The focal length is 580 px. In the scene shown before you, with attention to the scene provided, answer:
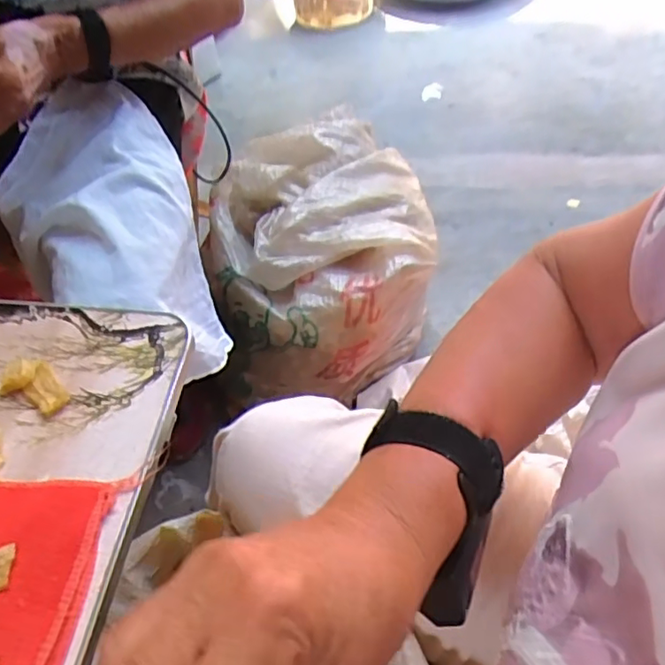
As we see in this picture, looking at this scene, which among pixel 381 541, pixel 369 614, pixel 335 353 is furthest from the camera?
pixel 335 353

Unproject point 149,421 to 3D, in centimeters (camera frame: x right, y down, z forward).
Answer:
(-12.5, 6.1, 39.7)

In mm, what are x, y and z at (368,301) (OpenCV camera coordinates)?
(46, -39, 741)

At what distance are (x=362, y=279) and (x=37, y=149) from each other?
0.40 meters

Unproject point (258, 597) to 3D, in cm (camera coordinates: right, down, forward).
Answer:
(-2.1, 7.7, 16.8)

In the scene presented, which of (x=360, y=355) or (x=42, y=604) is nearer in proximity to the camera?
(x=42, y=604)

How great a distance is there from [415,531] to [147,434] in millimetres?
226

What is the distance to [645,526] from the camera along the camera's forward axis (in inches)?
8.25

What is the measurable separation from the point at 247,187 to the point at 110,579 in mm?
569

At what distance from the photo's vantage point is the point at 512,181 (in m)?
1.39

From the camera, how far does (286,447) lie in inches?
15.21

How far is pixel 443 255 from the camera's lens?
3.844 ft

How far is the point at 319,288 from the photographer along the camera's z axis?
0.74 meters

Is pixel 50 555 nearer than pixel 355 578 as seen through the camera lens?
No

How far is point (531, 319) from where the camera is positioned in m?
0.30

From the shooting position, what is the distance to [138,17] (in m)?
0.60

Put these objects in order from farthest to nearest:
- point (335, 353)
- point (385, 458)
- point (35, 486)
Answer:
point (335, 353)
point (35, 486)
point (385, 458)

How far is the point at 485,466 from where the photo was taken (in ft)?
0.85

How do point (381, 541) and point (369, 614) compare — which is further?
point (381, 541)

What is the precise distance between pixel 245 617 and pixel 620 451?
16.4cm

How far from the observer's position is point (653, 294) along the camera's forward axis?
262 mm

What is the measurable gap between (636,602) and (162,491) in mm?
777

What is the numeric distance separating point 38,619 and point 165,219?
0.39 m
